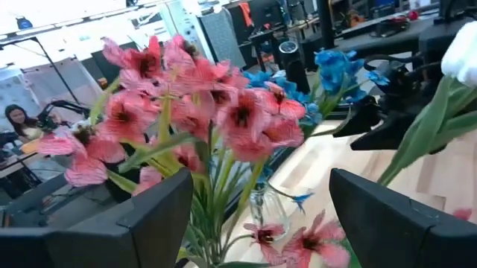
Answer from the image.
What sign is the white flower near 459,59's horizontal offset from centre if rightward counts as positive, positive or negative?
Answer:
positive
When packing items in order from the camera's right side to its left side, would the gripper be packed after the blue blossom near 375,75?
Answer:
yes
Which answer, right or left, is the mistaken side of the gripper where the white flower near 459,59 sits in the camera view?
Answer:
left
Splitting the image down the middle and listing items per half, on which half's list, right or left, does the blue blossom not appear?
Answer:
left
